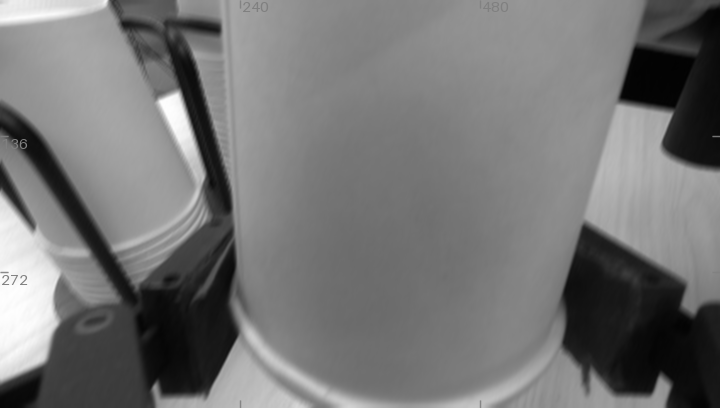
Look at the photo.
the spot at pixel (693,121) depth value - 12 centimetres
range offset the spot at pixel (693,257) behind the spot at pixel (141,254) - 7 centimetres
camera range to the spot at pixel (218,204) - 25 centimetres
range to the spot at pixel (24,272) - 22 centimetres
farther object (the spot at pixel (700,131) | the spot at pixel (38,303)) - The spot at pixel (38,303)
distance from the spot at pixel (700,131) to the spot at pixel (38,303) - 31 centimetres
